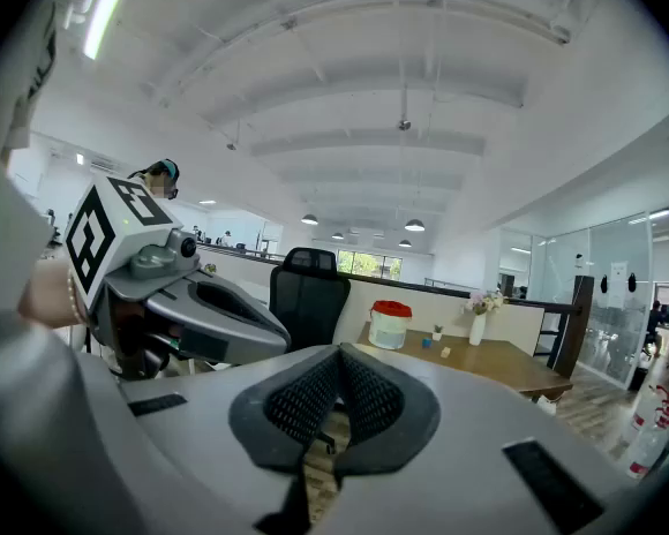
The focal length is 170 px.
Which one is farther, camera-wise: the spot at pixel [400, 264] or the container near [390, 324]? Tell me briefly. I'd go with the spot at pixel [400, 264].
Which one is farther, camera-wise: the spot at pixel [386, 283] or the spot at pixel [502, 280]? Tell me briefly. I'd go with the spot at pixel [502, 280].
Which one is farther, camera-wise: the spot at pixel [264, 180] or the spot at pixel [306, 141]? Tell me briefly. I'd go with the spot at pixel [264, 180].
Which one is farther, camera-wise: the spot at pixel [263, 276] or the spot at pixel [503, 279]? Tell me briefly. I'd go with the spot at pixel [503, 279].
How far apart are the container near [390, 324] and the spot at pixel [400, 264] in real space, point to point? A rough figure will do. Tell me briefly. ~18ft
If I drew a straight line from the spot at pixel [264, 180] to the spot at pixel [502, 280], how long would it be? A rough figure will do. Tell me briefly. It comes to 19ft.
